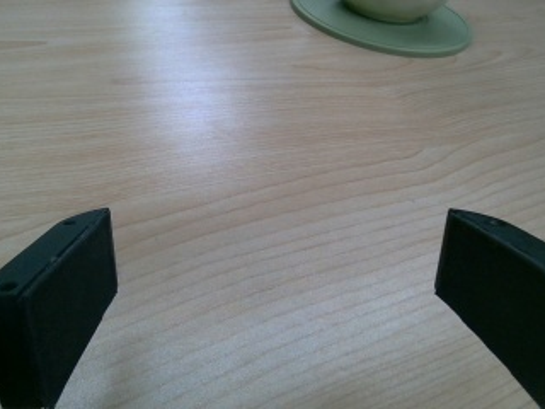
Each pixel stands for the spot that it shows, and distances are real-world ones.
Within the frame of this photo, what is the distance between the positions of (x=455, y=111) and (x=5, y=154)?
0.253 m

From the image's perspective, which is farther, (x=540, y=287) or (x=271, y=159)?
(x=271, y=159)

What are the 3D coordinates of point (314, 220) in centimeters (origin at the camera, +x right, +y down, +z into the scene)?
(1.8, 0.7, 16.1)

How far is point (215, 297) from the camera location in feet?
0.425

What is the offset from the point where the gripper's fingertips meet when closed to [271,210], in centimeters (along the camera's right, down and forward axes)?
(-0.1, -0.5, 4.7)

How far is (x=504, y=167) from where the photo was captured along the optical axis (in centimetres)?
21.0

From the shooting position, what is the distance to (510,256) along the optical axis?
0.253 ft

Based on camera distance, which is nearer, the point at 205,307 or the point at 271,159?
the point at 205,307

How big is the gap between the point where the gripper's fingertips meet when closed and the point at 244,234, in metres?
0.039

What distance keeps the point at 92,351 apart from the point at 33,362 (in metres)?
0.056

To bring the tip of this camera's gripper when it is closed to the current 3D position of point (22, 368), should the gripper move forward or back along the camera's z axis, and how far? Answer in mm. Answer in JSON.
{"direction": "back", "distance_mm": 55}

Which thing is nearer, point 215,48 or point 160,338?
point 160,338

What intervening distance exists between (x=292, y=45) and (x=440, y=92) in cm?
10.7

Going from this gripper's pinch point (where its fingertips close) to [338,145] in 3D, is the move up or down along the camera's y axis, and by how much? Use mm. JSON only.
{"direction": "up", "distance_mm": 39}

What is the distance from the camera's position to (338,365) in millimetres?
122

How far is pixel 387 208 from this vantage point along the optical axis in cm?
17.4

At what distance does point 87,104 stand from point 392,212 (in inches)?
6.39

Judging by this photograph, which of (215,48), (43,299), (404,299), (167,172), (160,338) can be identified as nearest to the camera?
(43,299)

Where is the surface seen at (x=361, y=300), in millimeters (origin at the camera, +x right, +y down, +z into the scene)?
(33, 36, 139)

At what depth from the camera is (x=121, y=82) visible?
0.672ft

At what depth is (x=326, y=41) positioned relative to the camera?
0.281m

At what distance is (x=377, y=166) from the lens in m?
0.193

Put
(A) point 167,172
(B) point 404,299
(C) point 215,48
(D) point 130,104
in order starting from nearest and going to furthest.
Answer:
(B) point 404,299
(A) point 167,172
(D) point 130,104
(C) point 215,48

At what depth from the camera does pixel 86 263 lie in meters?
0.076

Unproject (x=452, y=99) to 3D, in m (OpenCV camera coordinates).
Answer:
(0.117, -0.069, 0.252)

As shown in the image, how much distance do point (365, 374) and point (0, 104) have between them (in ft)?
0.673

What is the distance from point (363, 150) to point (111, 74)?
15.0 cm
